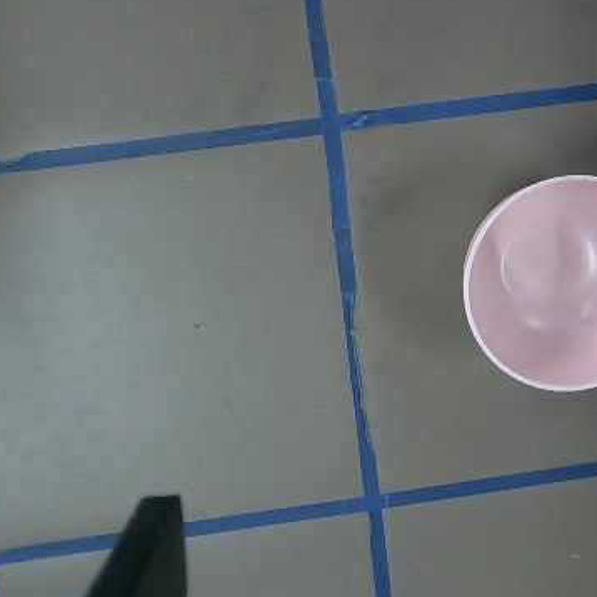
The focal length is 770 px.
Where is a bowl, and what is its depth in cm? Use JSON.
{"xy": [571, 262], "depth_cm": 47.0}
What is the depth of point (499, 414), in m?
0.486
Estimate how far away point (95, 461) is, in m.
0.469
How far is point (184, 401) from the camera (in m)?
0.467
